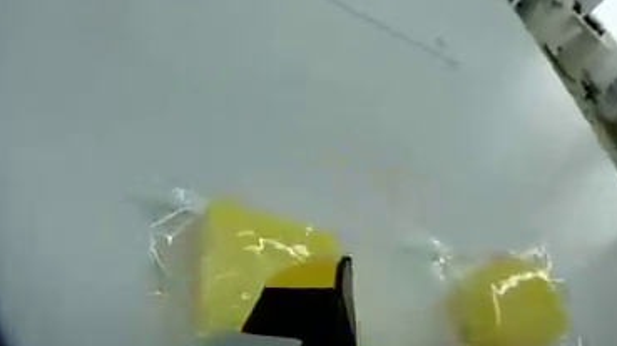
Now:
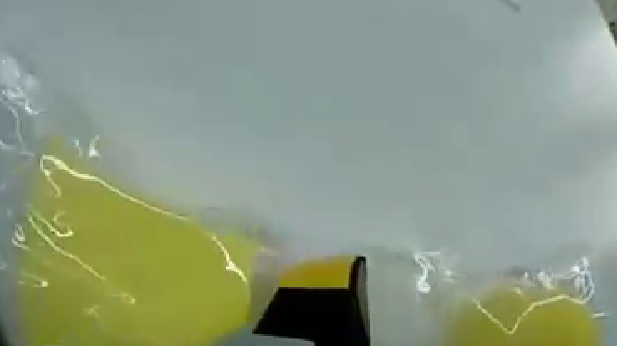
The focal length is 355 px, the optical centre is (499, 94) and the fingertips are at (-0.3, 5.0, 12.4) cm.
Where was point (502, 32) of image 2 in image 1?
[453, 90]
